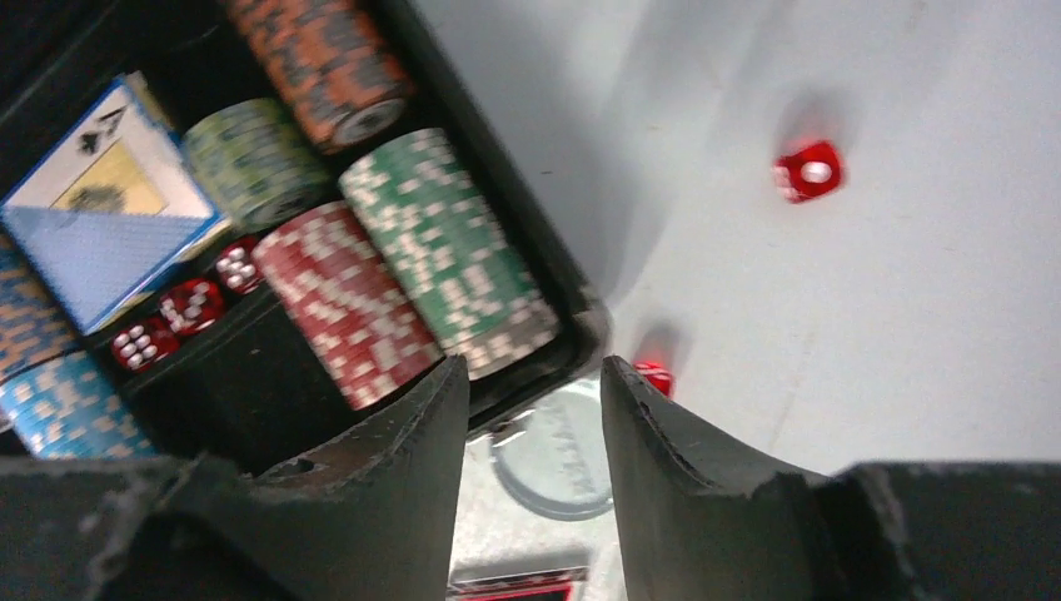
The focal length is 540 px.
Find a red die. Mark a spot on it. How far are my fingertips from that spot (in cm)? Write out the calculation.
Where the fingertips would meet: pixel (532, 366), depth ≈ 14.9 cm
Red die: pixel (808, 172), depth ≈ 17.9 cm
Ahead = object depth − fingertip depth = 17.9 − 14.9 = 3.0 cm
Right of the fingertips ≈ 9.2 cm
Down from the fingertips ≈ -6.1 cm
Distance = √(ahead² + right² + down²) = √(3.0² + 9.2² + (-6.1)²) = 11.4 cm
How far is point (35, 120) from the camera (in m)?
0.206
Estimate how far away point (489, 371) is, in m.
0.178
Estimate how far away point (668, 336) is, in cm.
21.6
